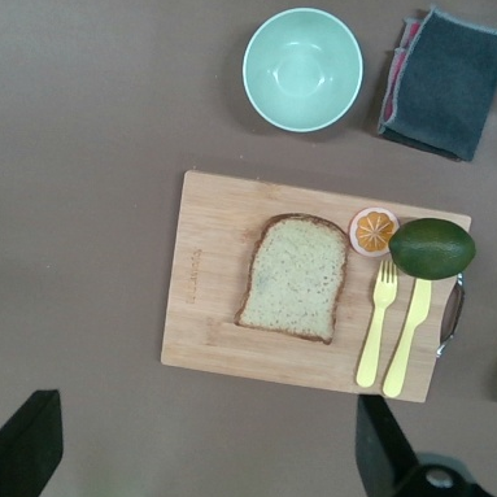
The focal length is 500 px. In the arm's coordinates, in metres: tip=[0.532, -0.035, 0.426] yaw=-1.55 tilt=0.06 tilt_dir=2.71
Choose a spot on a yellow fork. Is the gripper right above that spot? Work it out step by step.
Yellow fork: pixel (387, 278)
Spot straight below the gripper: (244, 212)
Gap right in the picture: about 0.162 m
Gap up in the picture: about -0.076 m
Picture right, in the arm's axes = (cos(yaw), sin(yaw)) = (cos(-1.55), sin(-1.55)) = (0.021, -1.000)
Picture up, in the arm's axes = (-sin(yaw), cos(yaw)) = (1.000, 0.021)
Move = gap right * picture right + gap up * picture up = 0.162 * (0.021, -1.000) + (-0.076) * (1.000, 0.021) = (-0.073, -0.164) m
Target = tip + move = (0.532, -0.035) + (-0.073, -0.164) = (0.459, -0.199) m
Length of the move = sqrt((-0.073)^2 + (-0.164)^2) = 0.180 m
Lined up (within 0.02 m)? 0.180 >= 0.02, so no
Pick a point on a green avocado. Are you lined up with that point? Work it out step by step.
Green avocado: pixel (432, 249)
Spot straight below the gripper: (244, 212)
Gap right in the picture: about 0.194 m
Gap up in the picture: about -0.031 m
Picture right, in the arm's axes = (cos(yaw), sin(yaw)) = (cos(-1.55), sin(-1.55)) = (0.021, -1.000)
Picture up, in the arm's axes = (-sin(yaw), cos(yaw)) = (1.000, 0.021)
Move = gap right * picture right + gap up * picture up = 0.194 * (0.021, -1.000) + (-0.031) * (1.000, 0.021) = (-0.027, -0.195) m
Target = tip + move = (0.532, -0.035) + (-0.027, -0.195) = (0.505, -0.230) m
Length of the move = sqrt((-0.027)^2 + (-0.195)^2) = 0.197 m
Lined up (within 0.02 m)? 0.197 >= 0.02, so no
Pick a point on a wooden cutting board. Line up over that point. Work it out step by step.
Wooden cutting board: pixel (225, 210)
Spot straight below the gripper: (244, 212)
Gap right in the picture: about -0.021 m
Gap up in the picture: about 0.002 m
Picture right, in the arm's axes = (cos(yaw), sin(yaw)) = (cos(-1.55), sin(-1.55)) = (0.021, -1.000)
Picture up, in the arm's axes = (-sin(yaw), cos(yaw)) = (1.000, 0.021)
Move = gap right * picture right + gap up * picture up = -0.021 * (0.021, -1.000) + 0.002 * (1.000, 0.021) = (0.002, 0.021) m
Target = tip + move = (0.532, -0.035) + (0.002, 0.021) = (0.534, -0.014) m
Length of the move = sqrt(0.002^2 + 0.021^2) = 0.021 m
Lined up to begin with (within 0.02 m)? 0.021 >= 0.02, so no
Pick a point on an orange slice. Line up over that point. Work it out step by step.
Orange slice: pixel (375, 226)
Spot straight below the gripper: (244, 212)
Gap right in the picture: about 0.148 m
Gap up in the picture: about -0.016 m
Picture right, in the arm's axes = (cos(yaw), sin(yaw)) = (cos(-1.55), sin(-1.55)) = (0.021, -1.000)
Picture up, in the arm's axes = (-sin(yaw), cos(yaw)) = (1.000, 0.021)
Move = gap right * picture right + gap up * picture up = 0.148 * (0.021, -1.000) + (-0.016) * (1.000, 0.021) = (-0.013, -0.148) m
Target = tip + move = (0.532, -0.035) + (-0.013, -0.148) = (0.519, -0.183) m
Length of the move = sqrt((-0.013)^2 + (-0.148)^2) = 0.149 m
Lined up to begin with (within 0.02 m)? 0.149 >= 0.02, so no
